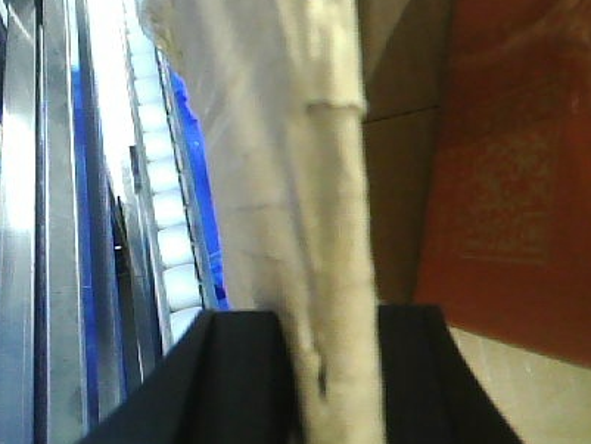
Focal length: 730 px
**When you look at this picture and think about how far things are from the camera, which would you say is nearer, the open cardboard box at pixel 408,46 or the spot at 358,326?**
the spot at 358,326

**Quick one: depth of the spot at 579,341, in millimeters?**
177 mm

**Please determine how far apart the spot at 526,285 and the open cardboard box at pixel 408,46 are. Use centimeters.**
10.8 cm

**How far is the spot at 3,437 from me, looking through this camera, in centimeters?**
41.3 cm

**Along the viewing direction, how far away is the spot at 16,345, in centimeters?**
44.1 cm

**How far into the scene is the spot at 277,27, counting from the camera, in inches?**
3.1 in

